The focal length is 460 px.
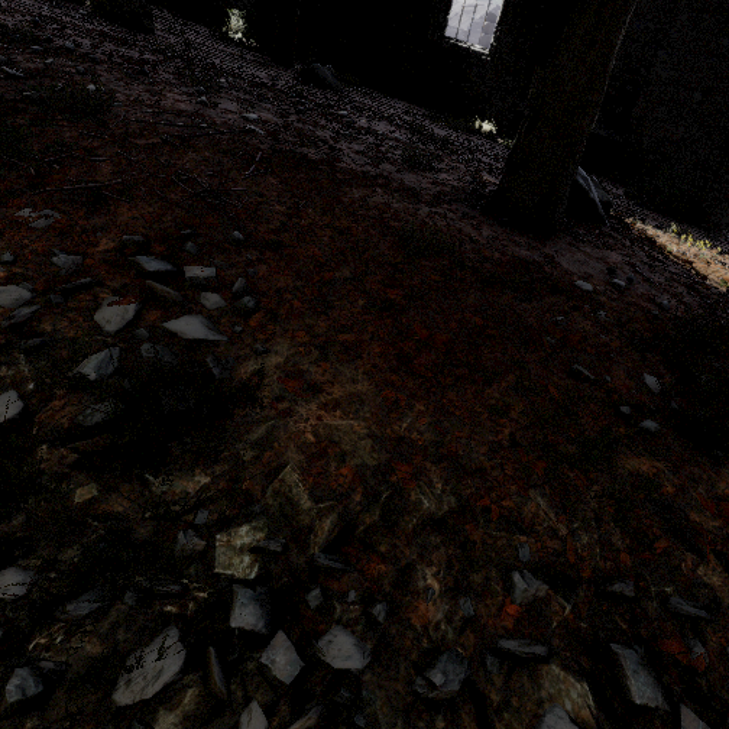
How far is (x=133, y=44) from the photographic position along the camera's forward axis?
591 cm

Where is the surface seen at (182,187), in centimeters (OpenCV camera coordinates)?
(-102, -100, 277)

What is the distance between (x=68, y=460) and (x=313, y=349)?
94 cm

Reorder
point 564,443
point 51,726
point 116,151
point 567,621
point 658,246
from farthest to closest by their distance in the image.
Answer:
point 658,246
point 116,151
point 564,443
point 567,621
point 51,726

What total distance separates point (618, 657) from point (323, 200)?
2.72m

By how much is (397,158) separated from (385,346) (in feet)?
10.5

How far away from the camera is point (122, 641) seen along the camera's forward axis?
1.20 metres

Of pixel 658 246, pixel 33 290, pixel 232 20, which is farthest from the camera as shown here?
pixel 232 20

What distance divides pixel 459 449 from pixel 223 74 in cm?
580

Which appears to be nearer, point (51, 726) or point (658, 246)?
point (51, 726)

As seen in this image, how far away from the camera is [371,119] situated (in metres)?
6.83

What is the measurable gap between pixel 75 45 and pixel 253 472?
16.1 ft

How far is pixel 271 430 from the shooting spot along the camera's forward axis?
67.1 inches

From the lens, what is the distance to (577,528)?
1555 mm

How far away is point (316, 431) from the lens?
172 centimetres

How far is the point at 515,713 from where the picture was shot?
118 cm

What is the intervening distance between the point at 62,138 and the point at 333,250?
1.87 m

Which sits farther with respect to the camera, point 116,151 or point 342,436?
point 116,151

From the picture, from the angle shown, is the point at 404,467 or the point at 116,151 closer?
the point at 404,467

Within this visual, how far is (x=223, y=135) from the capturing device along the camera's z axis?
11.8ft

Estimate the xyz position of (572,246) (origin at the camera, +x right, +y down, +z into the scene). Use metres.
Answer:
(1.63, -0.91, 3.54)

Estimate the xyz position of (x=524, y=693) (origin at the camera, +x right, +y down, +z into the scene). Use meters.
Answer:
(0.45, 0.92, 1.21)

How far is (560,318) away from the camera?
2.48m
